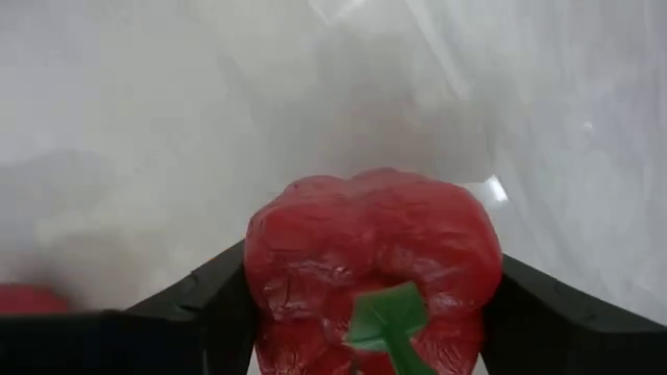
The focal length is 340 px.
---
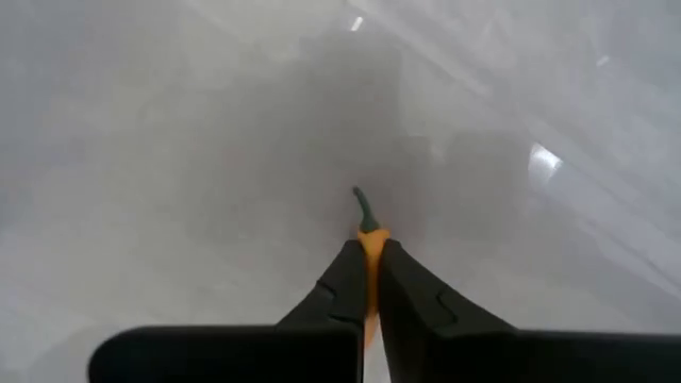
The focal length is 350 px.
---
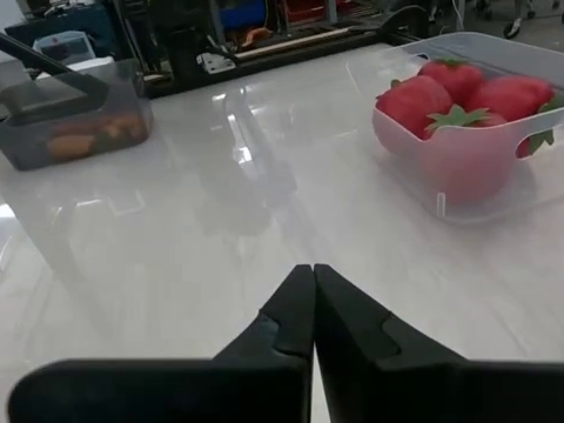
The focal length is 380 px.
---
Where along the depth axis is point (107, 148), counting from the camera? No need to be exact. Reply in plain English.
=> 49 cm.
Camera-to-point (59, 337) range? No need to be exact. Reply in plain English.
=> The depth is 25 cm.
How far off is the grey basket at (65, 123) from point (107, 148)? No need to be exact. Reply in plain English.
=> The distance is about 6 cm.
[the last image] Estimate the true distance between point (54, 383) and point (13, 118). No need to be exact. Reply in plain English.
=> Estimated: 63 cm.
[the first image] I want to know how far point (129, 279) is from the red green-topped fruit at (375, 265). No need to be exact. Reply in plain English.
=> The distance is about 17 cm.
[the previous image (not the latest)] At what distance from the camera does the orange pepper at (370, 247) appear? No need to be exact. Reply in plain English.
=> Maybe 10 cm.
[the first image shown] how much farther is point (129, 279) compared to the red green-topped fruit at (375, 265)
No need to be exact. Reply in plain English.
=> Roughly 12 cm farther from the camera.
